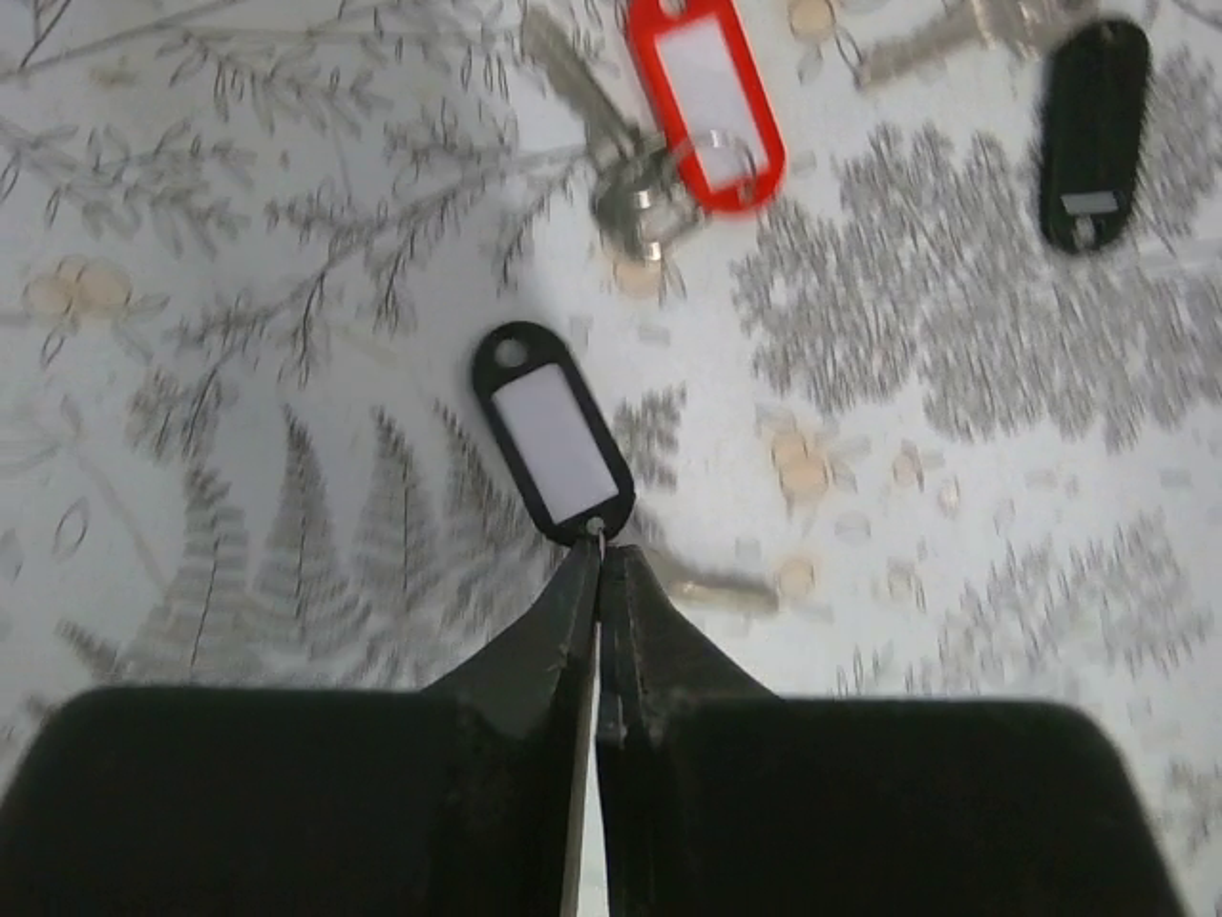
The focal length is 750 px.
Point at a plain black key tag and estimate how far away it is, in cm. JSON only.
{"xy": [1095, 130], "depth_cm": 15.7}
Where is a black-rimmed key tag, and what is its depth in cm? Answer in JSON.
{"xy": [554, 442], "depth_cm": 15.6}
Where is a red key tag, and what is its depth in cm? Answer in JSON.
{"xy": [707, 94], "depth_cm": 14.7}
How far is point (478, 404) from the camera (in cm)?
15.7
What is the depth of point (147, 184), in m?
0.140
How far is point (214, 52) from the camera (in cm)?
13.7
